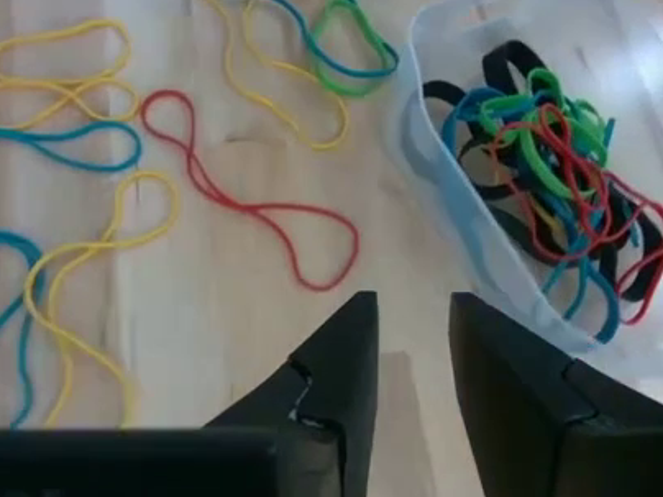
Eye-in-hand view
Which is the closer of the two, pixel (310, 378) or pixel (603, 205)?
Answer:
pixel (310, 378)
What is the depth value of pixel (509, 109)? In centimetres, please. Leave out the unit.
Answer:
27.7
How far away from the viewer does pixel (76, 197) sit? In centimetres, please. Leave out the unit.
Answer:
26.5
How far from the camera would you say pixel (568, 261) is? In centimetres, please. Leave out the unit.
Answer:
27.4
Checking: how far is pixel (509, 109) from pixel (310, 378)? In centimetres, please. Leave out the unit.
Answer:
24.6
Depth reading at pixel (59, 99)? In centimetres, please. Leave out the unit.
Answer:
27.8
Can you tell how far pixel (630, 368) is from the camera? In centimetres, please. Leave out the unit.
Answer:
29.3
